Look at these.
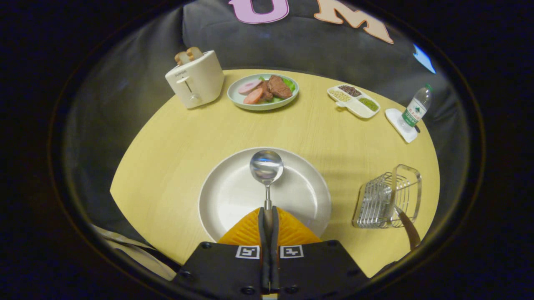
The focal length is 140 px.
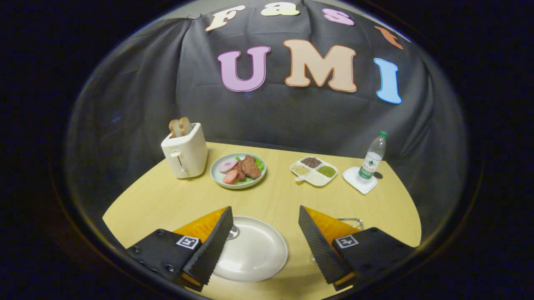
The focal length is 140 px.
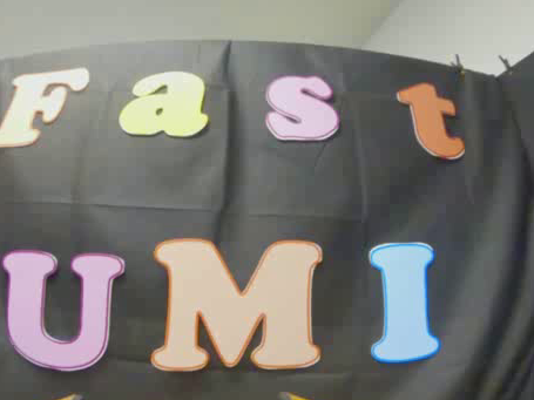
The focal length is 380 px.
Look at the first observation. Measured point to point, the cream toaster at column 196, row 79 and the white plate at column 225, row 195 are 35.0 cm apart.
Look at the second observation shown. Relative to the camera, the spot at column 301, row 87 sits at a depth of 55.8 cm.
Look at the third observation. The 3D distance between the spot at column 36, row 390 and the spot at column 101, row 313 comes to 26.3 cm.
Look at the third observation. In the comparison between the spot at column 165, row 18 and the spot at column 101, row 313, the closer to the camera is the spot at column 101, row 313.
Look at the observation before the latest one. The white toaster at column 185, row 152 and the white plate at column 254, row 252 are 40.3 cm apart.
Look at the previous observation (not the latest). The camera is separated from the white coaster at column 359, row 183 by 41.4 cm.
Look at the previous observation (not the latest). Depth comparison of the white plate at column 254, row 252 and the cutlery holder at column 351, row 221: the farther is the cutlery holder.
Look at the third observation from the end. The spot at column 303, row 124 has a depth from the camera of 31.4 cm.
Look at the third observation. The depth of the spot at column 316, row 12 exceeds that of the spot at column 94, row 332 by 145.3 cm.
